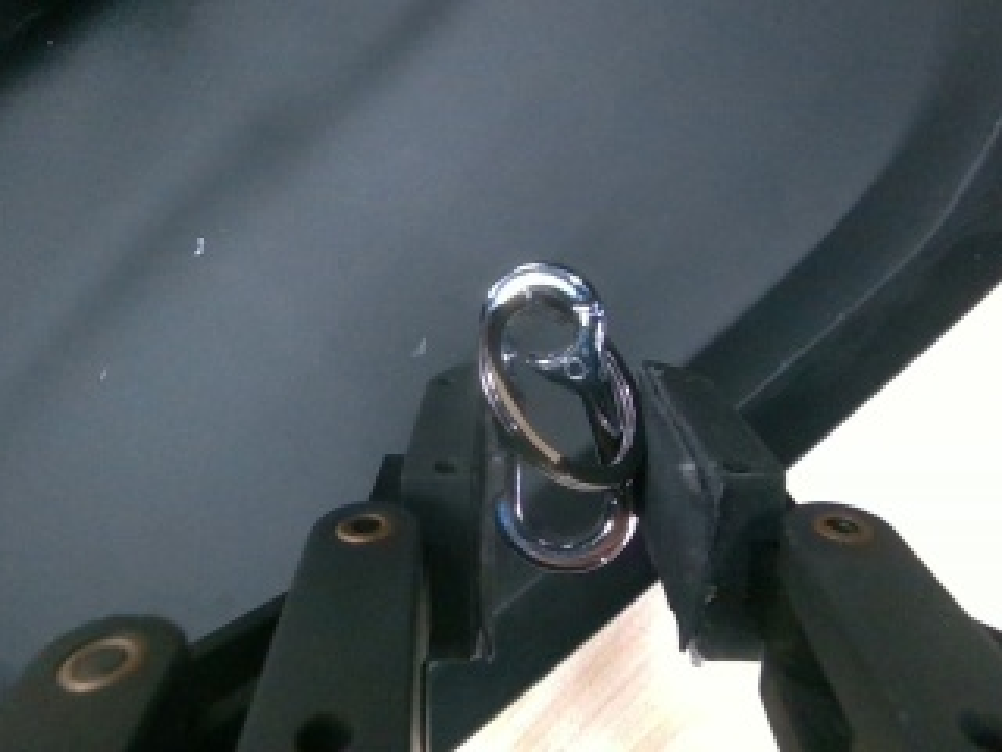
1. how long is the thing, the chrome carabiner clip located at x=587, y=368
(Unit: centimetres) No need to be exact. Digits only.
4
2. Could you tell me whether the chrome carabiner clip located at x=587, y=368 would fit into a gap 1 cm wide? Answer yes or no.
No.
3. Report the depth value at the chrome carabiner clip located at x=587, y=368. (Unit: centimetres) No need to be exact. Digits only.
10
